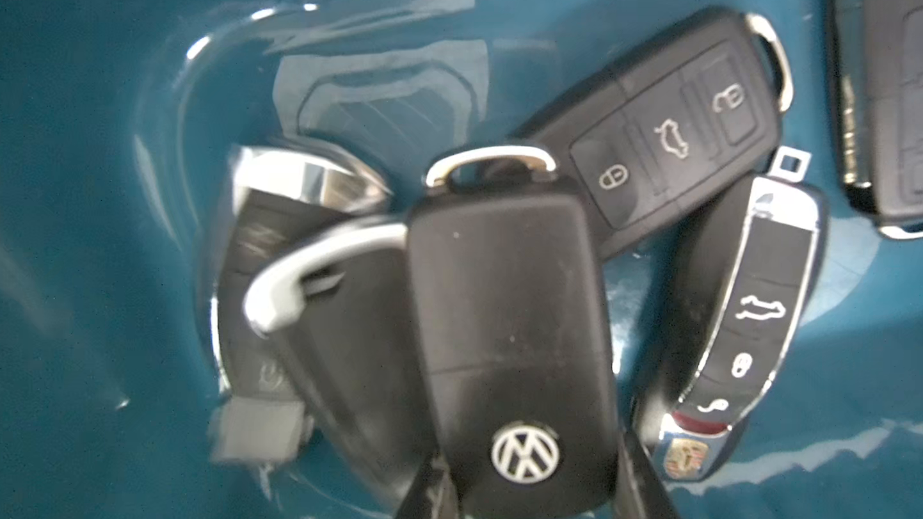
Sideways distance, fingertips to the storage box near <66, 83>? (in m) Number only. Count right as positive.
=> -0.08
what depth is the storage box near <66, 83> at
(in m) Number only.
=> 0.07
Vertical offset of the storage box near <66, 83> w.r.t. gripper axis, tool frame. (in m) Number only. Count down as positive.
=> -0.07
